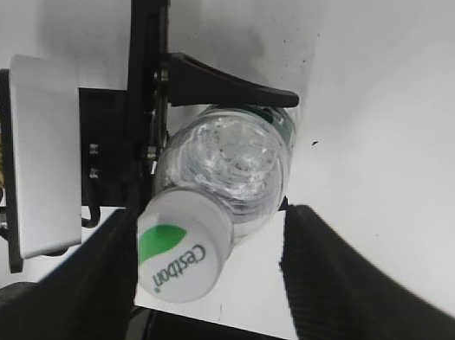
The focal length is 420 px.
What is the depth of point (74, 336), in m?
0.070
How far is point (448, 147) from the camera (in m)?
0.262
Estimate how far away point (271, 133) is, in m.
0.200
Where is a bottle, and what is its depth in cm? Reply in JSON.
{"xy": [224, 168], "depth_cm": 18.9}
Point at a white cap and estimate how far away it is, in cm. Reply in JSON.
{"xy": [185, 229], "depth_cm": 12.5}
